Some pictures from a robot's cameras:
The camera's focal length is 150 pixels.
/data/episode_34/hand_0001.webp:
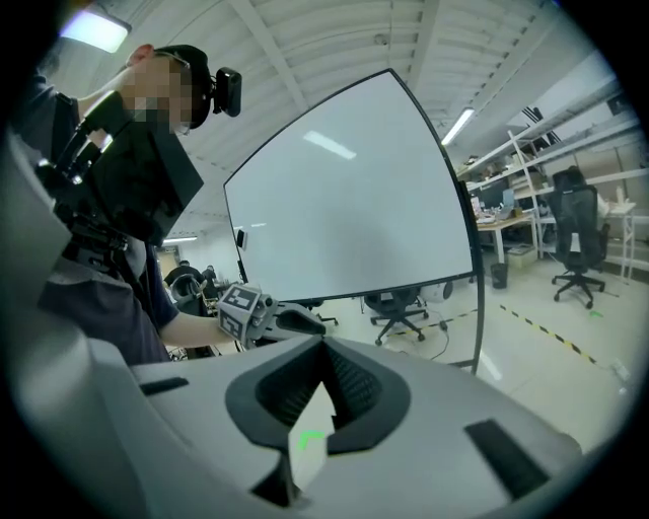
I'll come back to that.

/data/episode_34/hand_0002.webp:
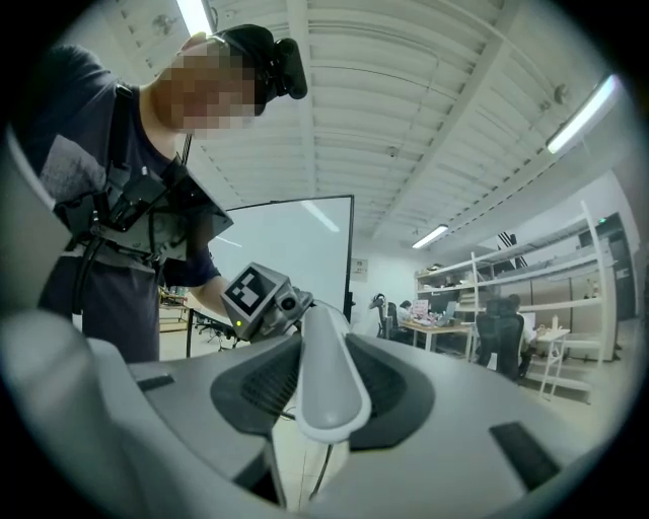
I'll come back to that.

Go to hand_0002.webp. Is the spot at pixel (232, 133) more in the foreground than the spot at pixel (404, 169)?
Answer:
Yep.
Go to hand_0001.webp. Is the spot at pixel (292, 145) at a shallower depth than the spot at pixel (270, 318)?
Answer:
Nope.
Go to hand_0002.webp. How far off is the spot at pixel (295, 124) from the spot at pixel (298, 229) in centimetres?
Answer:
150.1
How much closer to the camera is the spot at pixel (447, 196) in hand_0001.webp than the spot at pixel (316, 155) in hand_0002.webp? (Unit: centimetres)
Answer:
148.5
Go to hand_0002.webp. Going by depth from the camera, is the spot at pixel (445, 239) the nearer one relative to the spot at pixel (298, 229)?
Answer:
Nope.
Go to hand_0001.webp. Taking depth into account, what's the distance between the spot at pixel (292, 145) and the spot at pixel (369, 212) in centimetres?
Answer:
49.7
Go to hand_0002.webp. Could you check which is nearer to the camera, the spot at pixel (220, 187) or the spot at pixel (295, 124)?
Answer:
spot at pixel (295, 124)
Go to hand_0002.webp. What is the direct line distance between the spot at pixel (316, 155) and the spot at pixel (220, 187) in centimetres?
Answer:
202.0
